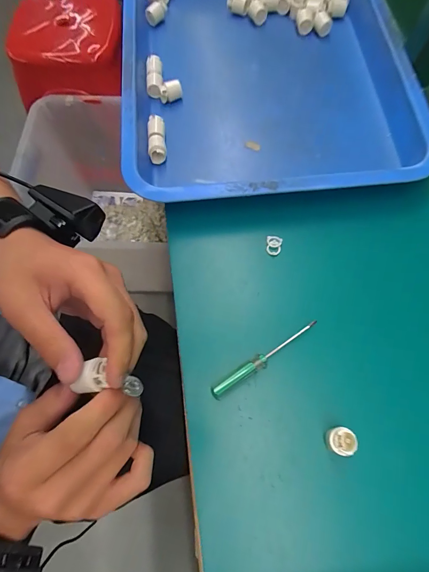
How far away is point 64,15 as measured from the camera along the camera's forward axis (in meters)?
1.090

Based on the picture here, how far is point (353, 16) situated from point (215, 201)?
1.227 feet

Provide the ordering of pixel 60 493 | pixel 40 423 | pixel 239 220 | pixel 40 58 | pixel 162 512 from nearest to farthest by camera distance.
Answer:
pixel 60 493 < pixel 40 423 < pixel 239 220 < pixel 162 512 < pixel 40 58

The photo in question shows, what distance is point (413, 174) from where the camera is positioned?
338mm

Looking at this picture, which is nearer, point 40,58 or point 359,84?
point 359,84

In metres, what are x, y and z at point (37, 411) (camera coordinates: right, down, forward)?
(-0.119, 0.085, 0.214)

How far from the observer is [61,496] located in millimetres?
190

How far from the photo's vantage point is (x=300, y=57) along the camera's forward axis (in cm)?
46.9

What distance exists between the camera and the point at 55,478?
18.8 cm

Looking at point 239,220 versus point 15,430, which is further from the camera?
point 239,220

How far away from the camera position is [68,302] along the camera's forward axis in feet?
0.823

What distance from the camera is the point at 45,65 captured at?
968 millimetres

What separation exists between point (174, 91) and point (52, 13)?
1.044 m

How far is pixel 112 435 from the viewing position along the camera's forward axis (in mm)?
201

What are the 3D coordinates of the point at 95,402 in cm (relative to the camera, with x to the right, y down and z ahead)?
(-7.4, 7.3, 19.7)

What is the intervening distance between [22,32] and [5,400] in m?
1.309

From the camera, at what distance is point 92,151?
1.058 m

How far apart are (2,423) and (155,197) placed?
27.9 centimetres

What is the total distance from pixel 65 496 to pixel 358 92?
0.541m

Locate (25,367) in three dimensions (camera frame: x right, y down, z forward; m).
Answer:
(-0.217, 0.095, 0.368)

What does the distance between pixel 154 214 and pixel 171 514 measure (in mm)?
935

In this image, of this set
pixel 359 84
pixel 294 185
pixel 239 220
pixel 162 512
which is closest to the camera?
pixel 294 185

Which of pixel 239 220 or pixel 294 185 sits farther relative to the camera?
pixel 239 220
